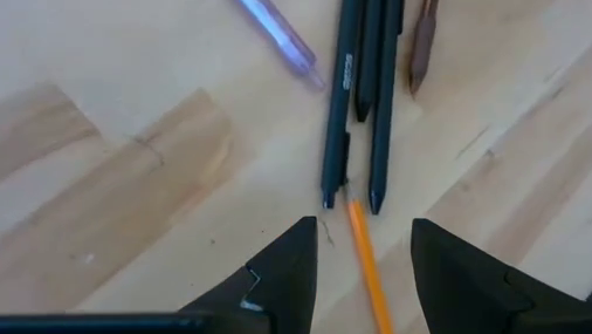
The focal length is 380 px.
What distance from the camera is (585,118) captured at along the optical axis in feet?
0.826

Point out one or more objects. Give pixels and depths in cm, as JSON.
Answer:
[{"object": "brown pen", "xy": [424, 24], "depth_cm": 21.7}]

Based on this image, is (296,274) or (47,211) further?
(47,211)

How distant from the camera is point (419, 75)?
0.217m

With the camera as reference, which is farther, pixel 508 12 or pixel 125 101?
pixel 508 12

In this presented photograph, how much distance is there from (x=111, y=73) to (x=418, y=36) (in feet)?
0.536

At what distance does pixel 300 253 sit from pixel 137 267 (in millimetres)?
135

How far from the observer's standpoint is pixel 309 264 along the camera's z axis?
86mm

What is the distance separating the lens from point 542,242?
0.807 feet

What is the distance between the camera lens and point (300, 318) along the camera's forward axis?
0.256 feet

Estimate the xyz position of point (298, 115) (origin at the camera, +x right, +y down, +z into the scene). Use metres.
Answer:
(0.002, -0.027, 0.204)

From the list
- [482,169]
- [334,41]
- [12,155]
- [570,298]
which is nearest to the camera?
[570,298]

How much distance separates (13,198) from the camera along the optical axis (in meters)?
0.175

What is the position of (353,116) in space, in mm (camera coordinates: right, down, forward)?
(33, -28, 211)

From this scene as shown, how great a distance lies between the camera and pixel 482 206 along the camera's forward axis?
0.765ft

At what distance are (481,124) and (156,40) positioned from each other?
19.3cm

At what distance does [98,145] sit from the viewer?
0.598ft

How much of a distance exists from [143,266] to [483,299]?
0.544ft
